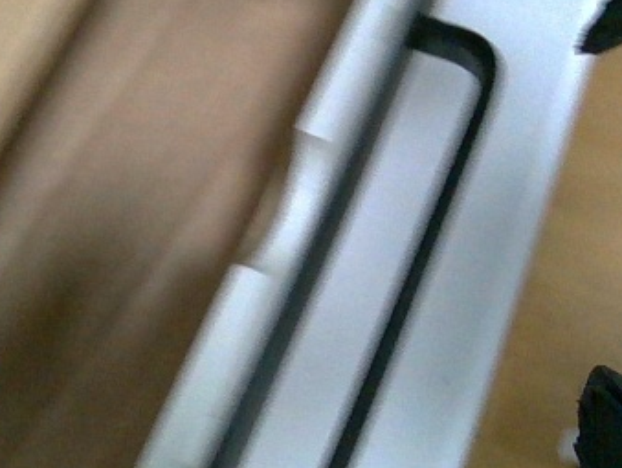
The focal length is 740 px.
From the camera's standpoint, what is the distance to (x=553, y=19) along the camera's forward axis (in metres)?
0.419

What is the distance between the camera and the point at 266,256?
0.205 meters

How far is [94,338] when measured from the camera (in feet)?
0.888

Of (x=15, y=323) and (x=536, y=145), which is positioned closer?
(x=15, y=323)

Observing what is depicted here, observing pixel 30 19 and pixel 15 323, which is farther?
pixel 15 323

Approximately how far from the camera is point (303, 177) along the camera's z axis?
0.215 meters

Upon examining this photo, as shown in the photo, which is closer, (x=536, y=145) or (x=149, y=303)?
(x=149, y=303)

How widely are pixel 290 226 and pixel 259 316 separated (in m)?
0.028

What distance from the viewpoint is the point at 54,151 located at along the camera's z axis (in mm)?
299

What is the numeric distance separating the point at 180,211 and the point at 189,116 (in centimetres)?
4.2

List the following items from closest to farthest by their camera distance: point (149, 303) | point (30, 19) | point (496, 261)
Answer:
point (30, 19) → point (149, 303) → point (496, 261)

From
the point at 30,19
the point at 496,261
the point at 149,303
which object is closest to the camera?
the point at 30,19

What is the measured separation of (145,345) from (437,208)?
0.115 metres

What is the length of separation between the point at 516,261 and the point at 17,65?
264mm

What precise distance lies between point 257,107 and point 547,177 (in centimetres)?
17.3

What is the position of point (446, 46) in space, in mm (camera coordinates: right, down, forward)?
(45, -64, 255)

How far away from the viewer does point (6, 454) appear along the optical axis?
25.9 cm

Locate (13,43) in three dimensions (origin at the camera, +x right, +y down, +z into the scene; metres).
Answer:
(-0.088, -0.056, 0.205)

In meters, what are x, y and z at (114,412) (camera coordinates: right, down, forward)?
(-0.071, 0.064, 0.260)

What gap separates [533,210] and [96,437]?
24.3cm

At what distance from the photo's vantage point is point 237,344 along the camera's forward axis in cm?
19.5

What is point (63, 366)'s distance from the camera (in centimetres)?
26.8

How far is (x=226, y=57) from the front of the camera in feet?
0.994
